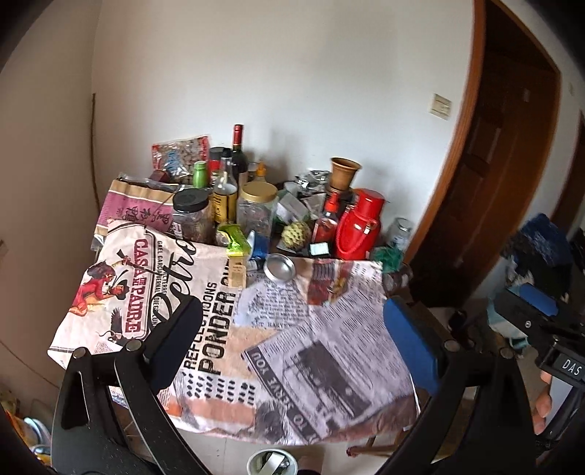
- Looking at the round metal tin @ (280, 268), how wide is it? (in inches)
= 3.1
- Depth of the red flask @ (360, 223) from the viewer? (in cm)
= 51.9
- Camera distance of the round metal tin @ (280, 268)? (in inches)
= 20.9
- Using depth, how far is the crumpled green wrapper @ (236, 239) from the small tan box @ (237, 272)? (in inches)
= 3.2
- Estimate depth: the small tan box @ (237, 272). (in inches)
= 19.1
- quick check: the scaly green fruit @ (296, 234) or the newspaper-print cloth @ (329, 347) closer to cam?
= newspaper-print cloth
